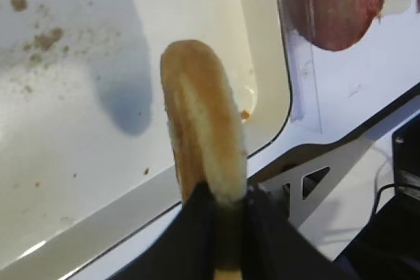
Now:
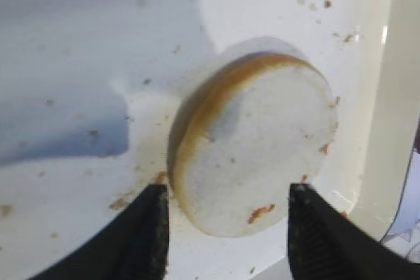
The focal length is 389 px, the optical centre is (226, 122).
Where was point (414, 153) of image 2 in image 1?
[286, 30]
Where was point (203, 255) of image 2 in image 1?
[75, 149]
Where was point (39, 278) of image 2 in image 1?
on the gripper
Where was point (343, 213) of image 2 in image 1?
[244, 113]
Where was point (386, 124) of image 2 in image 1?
[252, 6]
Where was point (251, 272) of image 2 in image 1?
[147, 173]
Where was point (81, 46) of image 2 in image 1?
out of view
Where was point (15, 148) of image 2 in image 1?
out of view
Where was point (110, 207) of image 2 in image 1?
out of view
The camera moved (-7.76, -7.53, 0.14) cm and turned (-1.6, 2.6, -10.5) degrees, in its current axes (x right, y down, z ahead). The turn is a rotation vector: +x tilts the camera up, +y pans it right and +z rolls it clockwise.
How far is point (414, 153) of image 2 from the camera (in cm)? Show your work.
Same point in image 1: (286, 30)
Lens distortion: small
Corrected for the turn = (286, 30) rotated by (1.6, -2.6, 10.5) degrees = (285, 30)
Disparity in x = 285 - 414 = -129 px
Pixels from centre = 285 - 226 = 59 px
Depth = (focal length * move right - pixels from centre * move ahead) / disparity = (389 * (-7.76) - 59 * 0.14) / (-129) = (-3018.64 - 8.26) / (-129) = -3026.9 / (-129) = 23.5 cm
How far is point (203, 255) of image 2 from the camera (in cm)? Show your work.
Same point in image 1: (75, 149)
Lens distortion: small
Corrected for the turn = (75, 149) rotated by (1.6, -2.6, 10.5) degrees = (53, 108)
Disparity in x = 53 - 203 = -150 px
Pixels from centre = 53 - 226 = -173 px
Depth = (focal length * move right - pixels from centre * move ahead) / disparity = (389 * (-7.76) - (-173) * 0.14) / (-150) = (-3018.64 - (-24.22)) / (-150) = -2994.42 / (-150) = 20.0 cm
